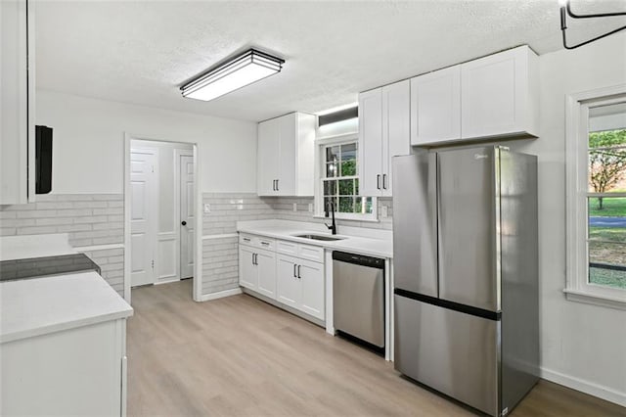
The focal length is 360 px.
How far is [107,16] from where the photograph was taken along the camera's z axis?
2123mm

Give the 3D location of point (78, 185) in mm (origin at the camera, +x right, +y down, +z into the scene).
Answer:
(-2498, -245, 3820)

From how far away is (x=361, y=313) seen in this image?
3.22 metres

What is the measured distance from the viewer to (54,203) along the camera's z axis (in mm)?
3674

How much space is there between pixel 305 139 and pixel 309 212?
0.98 m

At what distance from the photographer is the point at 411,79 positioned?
10.4ft

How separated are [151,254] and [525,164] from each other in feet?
17.0

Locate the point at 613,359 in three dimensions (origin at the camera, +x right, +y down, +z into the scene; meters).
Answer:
(2.03, 1.02, 2.42)

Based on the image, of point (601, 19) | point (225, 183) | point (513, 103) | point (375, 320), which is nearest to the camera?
point (601, 19)

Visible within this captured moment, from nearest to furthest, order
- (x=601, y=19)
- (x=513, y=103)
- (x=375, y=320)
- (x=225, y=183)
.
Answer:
(x=601, y=19), (x=513, y=103), (x=375, y=320), (x=225, y=183)

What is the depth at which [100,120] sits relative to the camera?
3941 millimetres

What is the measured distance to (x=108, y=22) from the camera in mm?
2191

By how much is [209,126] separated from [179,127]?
41 cm

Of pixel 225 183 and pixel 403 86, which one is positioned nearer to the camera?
pixel 403 86

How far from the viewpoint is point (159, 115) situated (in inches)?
172

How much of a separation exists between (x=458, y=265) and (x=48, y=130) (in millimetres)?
2649

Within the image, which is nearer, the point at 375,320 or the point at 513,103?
the point at 513,103

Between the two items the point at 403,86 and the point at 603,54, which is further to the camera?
the point at 403,86

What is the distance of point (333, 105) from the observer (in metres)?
4.17

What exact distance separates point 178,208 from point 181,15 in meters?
4.21

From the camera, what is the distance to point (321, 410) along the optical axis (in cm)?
234

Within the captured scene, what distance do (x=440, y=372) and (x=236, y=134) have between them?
12.8ft

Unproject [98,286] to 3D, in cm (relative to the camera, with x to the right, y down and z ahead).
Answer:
(-113, 41, 189)
